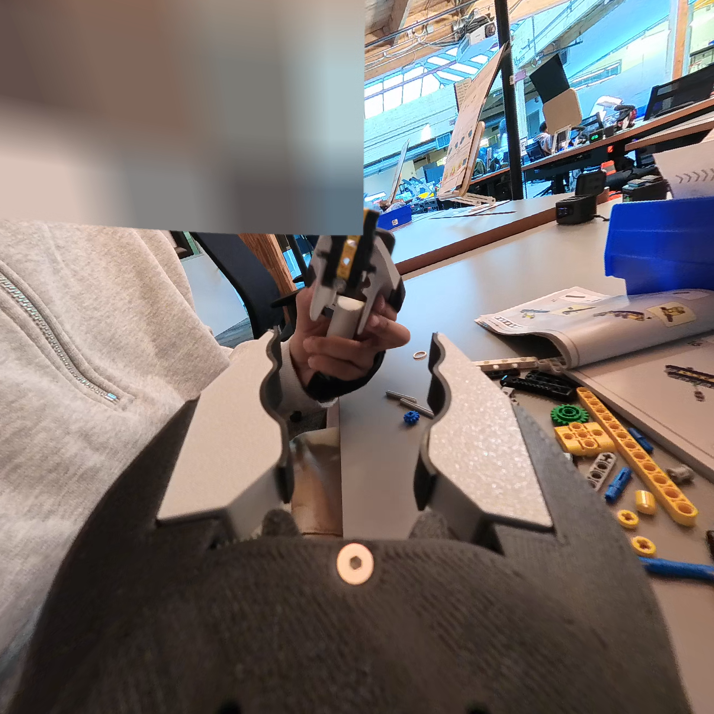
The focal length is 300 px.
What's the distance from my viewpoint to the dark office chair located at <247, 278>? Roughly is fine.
Around 1162 mm.

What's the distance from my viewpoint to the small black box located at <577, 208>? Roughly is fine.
Around 637 mm.

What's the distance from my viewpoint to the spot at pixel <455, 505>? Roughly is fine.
Around 67 mm.

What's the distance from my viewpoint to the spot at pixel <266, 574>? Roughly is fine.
Around 48 mm.

